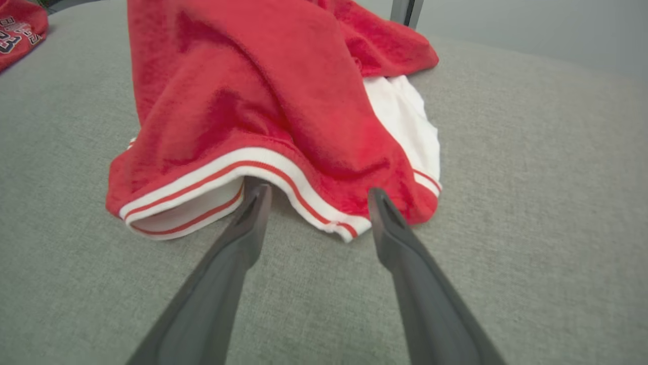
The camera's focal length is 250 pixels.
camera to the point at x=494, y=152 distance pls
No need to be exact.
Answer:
Around 18 cm.
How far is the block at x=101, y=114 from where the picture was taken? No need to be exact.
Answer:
I can't tell, because I don't see any block.
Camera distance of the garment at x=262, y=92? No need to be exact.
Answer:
I'd say 11 cm.
